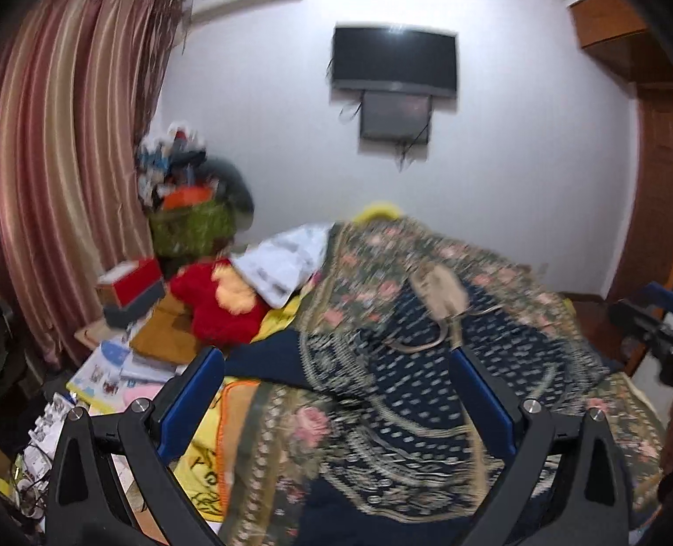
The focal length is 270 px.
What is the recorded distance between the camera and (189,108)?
1.485 meters

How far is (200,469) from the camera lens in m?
0.277

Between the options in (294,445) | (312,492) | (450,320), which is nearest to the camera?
(312,492)

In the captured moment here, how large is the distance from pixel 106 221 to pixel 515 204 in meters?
2.565

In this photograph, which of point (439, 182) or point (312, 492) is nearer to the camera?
point (312, 492)

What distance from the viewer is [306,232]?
95.0 centimetres

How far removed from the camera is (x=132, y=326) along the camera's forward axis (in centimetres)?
70.1

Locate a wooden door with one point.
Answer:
[661, 209]

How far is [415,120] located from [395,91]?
0.695 ft

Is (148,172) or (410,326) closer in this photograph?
(410,326)

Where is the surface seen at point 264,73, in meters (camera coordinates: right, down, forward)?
(-0.462, -1.279, 1.343)

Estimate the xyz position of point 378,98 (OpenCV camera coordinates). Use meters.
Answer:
(0.233, -0.981, 1.281)

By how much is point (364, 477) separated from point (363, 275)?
534 mm

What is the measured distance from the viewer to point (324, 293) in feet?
2.222

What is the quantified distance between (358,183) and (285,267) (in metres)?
1.030

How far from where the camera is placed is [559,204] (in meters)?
1.368

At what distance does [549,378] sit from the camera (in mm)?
342

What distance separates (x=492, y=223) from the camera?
153.6cm
